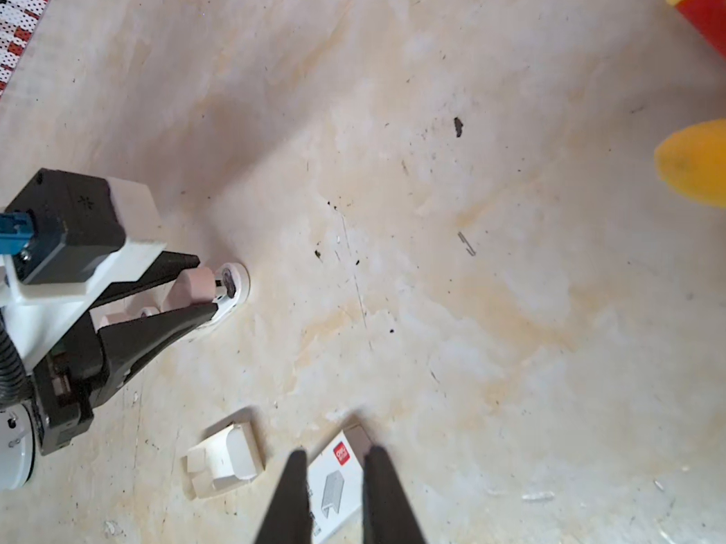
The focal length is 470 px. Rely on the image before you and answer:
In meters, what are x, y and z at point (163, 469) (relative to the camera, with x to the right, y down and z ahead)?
(-0.157, 0.142, 0.371)

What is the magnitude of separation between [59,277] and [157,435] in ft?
0.810

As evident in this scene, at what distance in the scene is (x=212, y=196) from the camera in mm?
327

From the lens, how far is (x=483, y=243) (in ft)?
0.694

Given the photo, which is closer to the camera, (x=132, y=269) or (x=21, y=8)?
(x=132, y=269)

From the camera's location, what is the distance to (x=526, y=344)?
204 millimetres

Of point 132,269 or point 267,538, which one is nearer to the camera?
point 267,538

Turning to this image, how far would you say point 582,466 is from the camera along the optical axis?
0.194 m

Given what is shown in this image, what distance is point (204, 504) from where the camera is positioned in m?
0.340

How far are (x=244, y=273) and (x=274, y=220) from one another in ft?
0.134

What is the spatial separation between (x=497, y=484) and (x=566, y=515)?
1.07 inches

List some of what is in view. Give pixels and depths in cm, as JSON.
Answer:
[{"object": "open cream card tray", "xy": [208, 479], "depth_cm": 33.3}]

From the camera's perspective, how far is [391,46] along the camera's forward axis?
9.23 inches

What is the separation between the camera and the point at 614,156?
0.180 metres

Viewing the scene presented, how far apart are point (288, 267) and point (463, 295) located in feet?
0.366

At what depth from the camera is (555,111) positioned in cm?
19.1

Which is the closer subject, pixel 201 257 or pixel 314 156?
pixel 314 156

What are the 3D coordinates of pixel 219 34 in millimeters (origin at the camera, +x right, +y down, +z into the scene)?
(-105, -163, 318)
